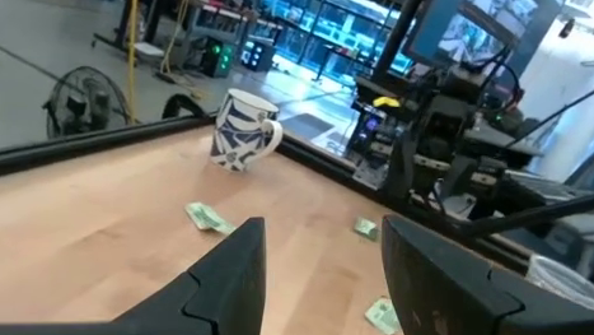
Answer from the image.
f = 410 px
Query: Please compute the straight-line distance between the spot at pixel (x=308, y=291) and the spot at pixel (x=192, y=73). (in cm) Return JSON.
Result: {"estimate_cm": 422}
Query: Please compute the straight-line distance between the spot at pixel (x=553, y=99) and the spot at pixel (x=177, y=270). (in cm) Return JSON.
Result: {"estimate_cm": 530}
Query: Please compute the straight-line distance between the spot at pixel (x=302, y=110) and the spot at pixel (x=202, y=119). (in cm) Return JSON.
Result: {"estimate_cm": 325}
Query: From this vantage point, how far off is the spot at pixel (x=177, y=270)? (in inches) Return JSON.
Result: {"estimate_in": 14}
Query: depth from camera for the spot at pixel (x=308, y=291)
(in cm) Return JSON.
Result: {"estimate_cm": 42}
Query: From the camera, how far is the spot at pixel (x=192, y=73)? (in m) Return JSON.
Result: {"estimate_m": 4.33}
